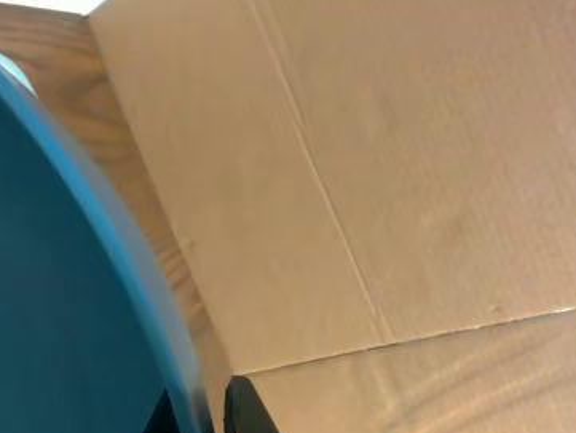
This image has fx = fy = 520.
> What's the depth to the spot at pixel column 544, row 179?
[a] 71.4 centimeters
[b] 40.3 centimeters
b
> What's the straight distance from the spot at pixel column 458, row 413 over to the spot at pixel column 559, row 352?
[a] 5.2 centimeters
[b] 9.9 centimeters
b
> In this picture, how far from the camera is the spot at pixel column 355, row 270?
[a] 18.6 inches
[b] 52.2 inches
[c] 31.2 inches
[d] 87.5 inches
a
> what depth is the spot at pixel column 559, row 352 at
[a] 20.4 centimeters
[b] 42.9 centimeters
b
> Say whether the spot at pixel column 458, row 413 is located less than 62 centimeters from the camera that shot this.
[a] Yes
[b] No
a
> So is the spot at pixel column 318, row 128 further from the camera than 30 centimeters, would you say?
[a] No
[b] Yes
b
